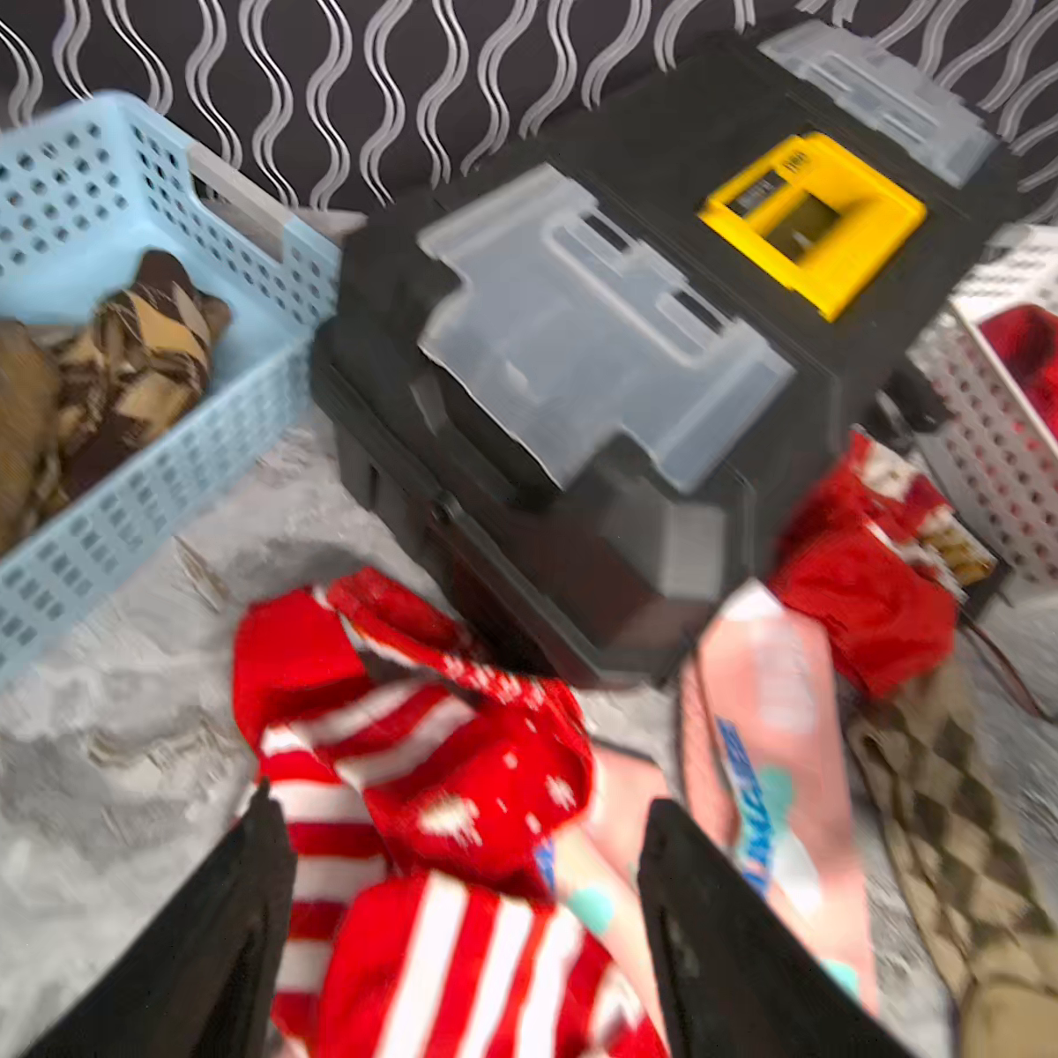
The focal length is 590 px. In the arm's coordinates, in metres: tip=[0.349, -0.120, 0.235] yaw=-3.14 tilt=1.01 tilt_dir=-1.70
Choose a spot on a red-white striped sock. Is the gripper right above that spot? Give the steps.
Red-white striped sock: pixel (460, 962)
Where the gripper would land: (379, 860)
Gap right in the picture: about 0.029 m
Gap up in the picture: about -0.032 m
Picture right, in the arm's axes = (cos(yaw), sin(yaw)) = (cos(-3.14), sin(-3.14)) = (-1.000, -0.002)
Picture up, in the arm's axes = (-sin(yaw), cos(yaw)) = (0.002, -1.000)
Move = gap right * picture right + gap up * picture up = 0.029 * (-1.000, -0.002) + (-0.032) * (0.002, -1.000) = (-0.029, 0.032) m
New position = tip + move = (0.349, -0.120) + (-0.029, 0.032) = (0.320, -0.088) m
Length of the move = sqrt((-0.029)^2 + 0.032^2) = 0.043 m
Lined up (within 0.02 m)? 0.043 >= 0.02, so no
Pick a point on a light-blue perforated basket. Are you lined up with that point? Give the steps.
Light-blue perforated basket: pixel (2, 210)
Where the gripper would land: (379, 860)
Gap right in the picture: about -0.248 m
Gap up in the picture: about 0.312 m
Picture right, in the arm's axes = (cos(yaw), sin(yaw)) = (cos(-3.14), sin(-3.14)) = (-1.000, -0.002)
Picture up, in the arm's axes = (-sin(yaw), cos(yaw)) = (0.002, -1.000)
Move = gap right * picture right + gap up * picture up = -0.248 * (-1.000, -0.002) + 0.312 * (0.002, -1.000) = (0.249, -0.312) m
New position = tip + move = (0.349, -0.120) + (0.249, -0.312) = (0.598, -0.432) m
Length of the move = sqrt(0.249^2 + (-0.312)^2) = 0.399 m
Lined up (within 0.02 m)? 0.399 >= 0.02, so no
